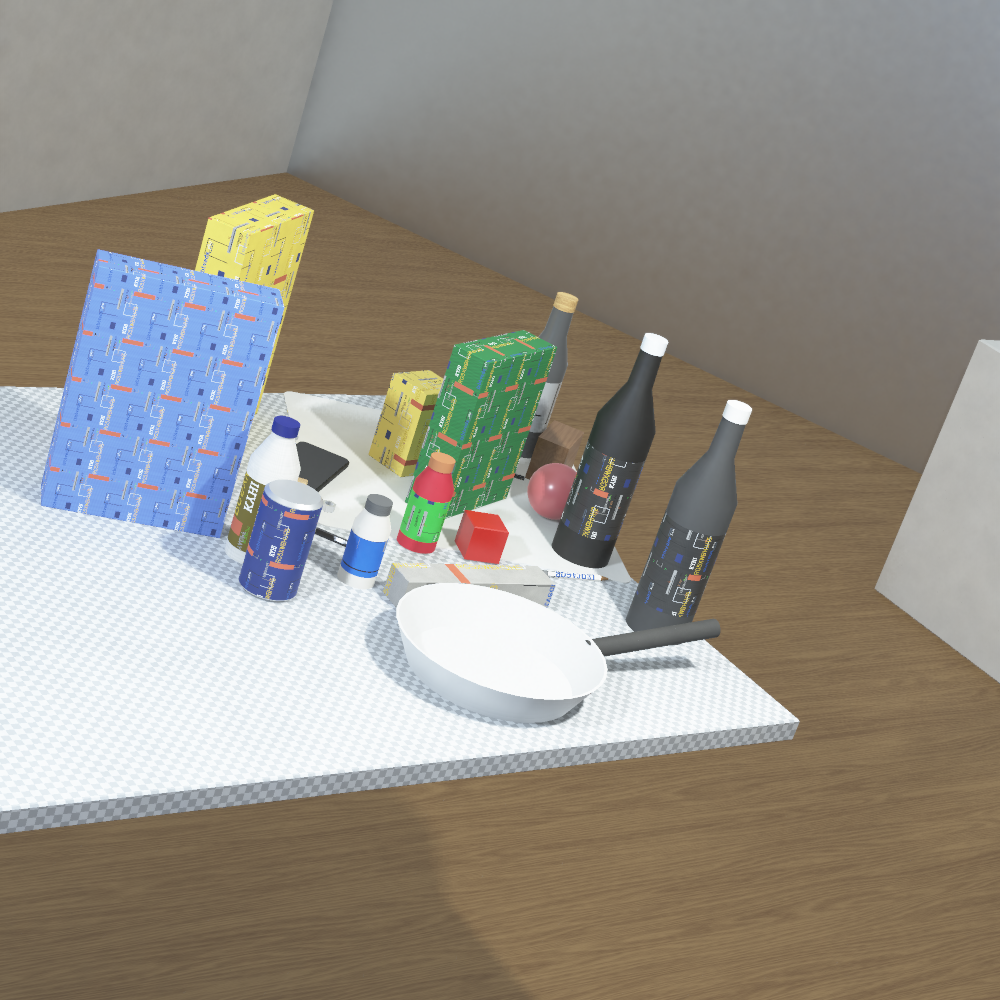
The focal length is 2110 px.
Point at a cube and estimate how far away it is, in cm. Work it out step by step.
Position in the image: (481, 537)
Edge pixels: (457, 533), (506, 540)
Size in pixels = √((506 − 457)² + (540 − 533)²) = 49 px
True size ≈ 6.2 cm
Depth = focal length × true size / size in pixels = 2110 × 6.2 / 49 = 267.0 cm
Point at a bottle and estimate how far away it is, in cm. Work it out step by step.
Position in the image: (691, 531)
Edge pixels: (656, 627), (740, 402)
Size in pixels = √((740 − 656)² + (627 − 402)²) = 240 px
True size ≈ 29.0 cm
Depth = focal length × true size / size in pixels = 2110 × 29.0 / 240 = 255.0 cm
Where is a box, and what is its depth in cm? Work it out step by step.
Position in the image: (486, 414)
Edge pixels: (448, 517), (510, 333)
Size in pixels = √((510 − 448)² + (517 − 333)²) = 194 px
True size ≈ 24.3 cm
Depth = focal length × true size / size in pixels = 2110 × 24.3 / 194 = 264.3 cm
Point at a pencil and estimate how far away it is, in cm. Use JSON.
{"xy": [575, 576], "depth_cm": 259.5}
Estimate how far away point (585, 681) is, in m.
2.313
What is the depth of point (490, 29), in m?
6.358
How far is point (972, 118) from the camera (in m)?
5.724
